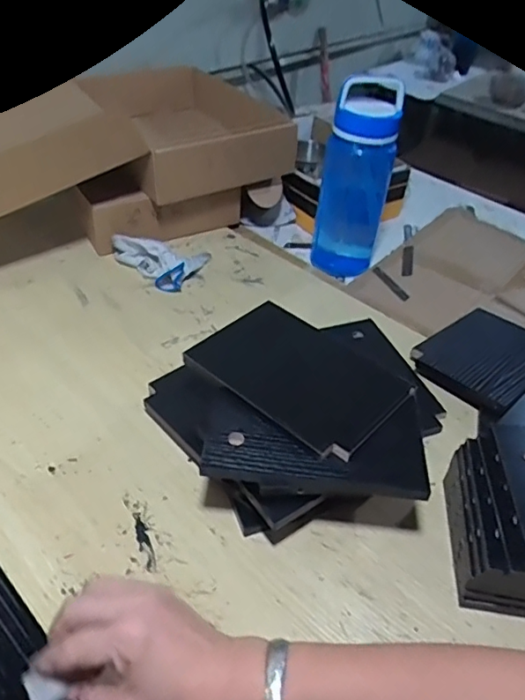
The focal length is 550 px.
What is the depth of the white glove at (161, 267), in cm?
81.5
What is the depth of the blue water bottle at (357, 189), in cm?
83.3
